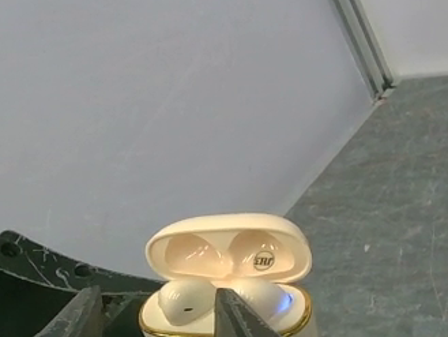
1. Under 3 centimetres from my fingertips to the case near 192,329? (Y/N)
Y
